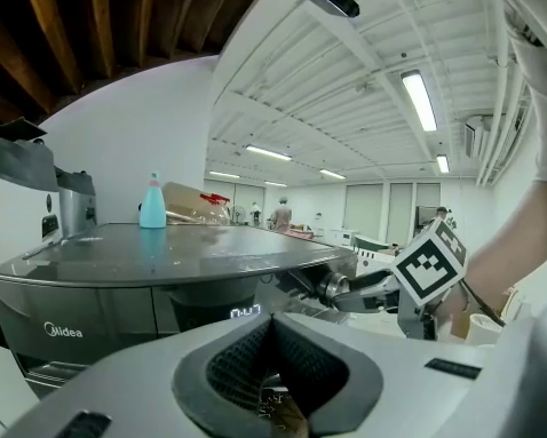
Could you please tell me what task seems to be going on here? Someone seems to be using hand-held grippers to operate the Midea appliance.
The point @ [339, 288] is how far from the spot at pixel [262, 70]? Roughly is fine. 2.4 m
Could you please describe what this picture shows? A wide-angle view from a gripper camera shows a dark Midea appliance with a light blue bottle on top, another gripper with a black-and-white marker cube beside it, and a bright white room with people in the background.
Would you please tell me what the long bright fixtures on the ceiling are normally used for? They are normally used to light up the room.
